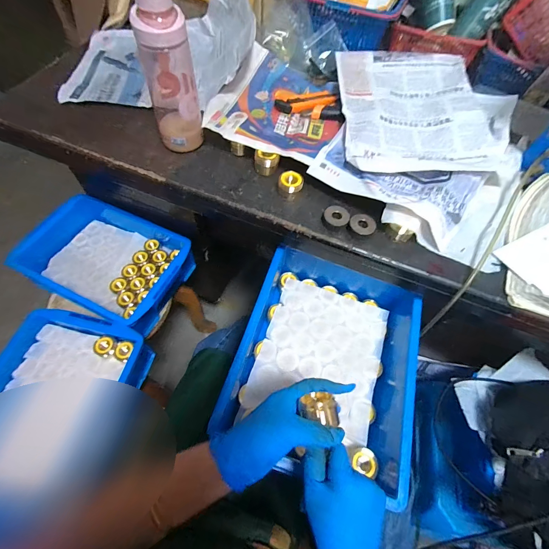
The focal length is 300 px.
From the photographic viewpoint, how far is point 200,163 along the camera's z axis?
1.716 feet

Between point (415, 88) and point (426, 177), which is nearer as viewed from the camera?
point (426, 177)

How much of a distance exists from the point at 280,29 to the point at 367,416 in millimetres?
815

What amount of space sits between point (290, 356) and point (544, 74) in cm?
74.2

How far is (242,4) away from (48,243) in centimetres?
67.4

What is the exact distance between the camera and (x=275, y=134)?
528 millimetres

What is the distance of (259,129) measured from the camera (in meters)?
0.528

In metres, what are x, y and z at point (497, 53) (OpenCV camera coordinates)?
(0.468, -0.464, 0.628)

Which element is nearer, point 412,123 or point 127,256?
point 412,123

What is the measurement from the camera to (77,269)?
71.3 centimetres

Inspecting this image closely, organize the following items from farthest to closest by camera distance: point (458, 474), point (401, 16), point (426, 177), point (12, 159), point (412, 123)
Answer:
point (12, 159) > point (401, 16) > point (458, 474) > point (412, 123) > point (426, 177)

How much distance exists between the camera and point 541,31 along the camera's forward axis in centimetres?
58.0

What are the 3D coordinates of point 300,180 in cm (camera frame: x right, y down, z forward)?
(4.3, -15.2, 48.1)

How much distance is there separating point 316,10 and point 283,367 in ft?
2.482

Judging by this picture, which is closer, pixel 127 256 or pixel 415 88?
pixel 415 88

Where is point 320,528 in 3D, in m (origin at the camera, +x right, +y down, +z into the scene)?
(0.044, 0.243, 0.289)

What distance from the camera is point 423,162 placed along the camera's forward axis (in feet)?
1.553

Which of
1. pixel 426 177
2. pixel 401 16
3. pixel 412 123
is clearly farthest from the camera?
pixel 401 16

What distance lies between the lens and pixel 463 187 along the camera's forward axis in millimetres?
464

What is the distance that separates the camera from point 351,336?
0.558 meters

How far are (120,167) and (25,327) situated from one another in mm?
364

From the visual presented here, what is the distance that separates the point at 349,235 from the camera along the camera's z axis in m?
0.469

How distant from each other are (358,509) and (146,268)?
618 mm
